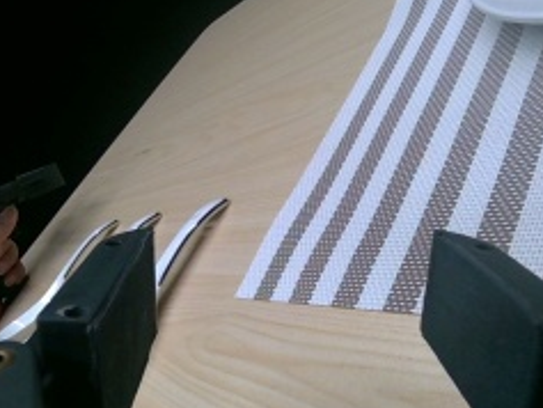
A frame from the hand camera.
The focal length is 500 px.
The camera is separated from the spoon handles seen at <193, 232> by 0.291 m.
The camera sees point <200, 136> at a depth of 0.426 m.
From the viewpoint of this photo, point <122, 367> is 0.079 m away.
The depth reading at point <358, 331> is 0.160 m.
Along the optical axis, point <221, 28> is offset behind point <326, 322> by 0.559 m.
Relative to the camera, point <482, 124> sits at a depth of 0.191 m.
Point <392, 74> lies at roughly 0.266 m from the camera.
